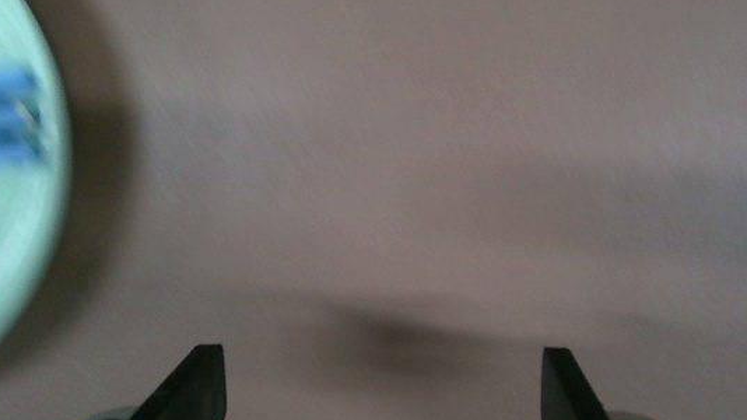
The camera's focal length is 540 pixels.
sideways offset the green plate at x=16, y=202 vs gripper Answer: left: 14.1 centimetres
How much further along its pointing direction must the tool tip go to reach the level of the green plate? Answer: 4.2 centimetres
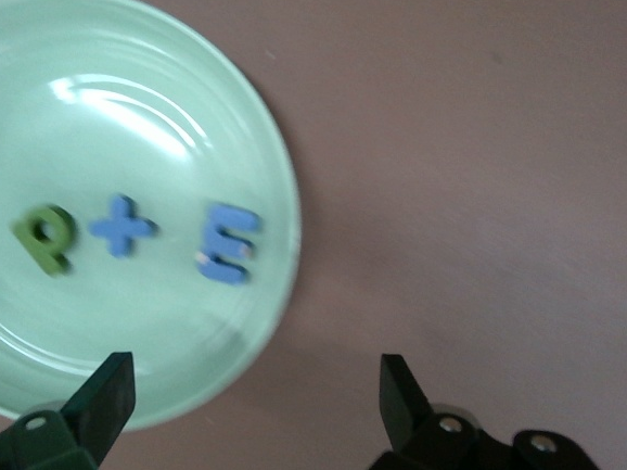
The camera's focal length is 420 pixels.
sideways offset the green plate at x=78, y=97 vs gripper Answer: left: 8.7 centimetres
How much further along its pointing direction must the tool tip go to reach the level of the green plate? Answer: 4.4 centimetres
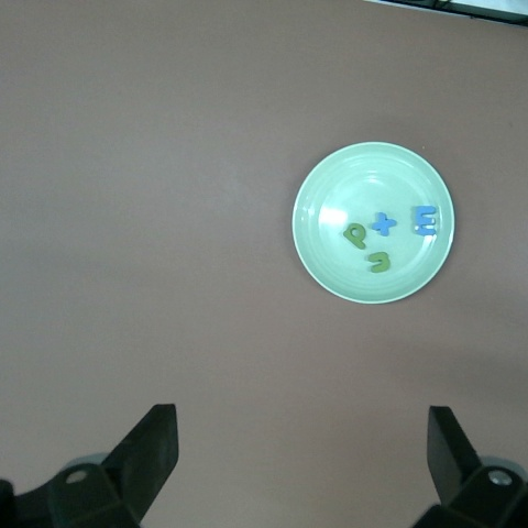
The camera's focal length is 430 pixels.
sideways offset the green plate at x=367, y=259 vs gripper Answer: right: 6.0 centimetres
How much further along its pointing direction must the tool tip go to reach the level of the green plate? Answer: 39.2 centimetres
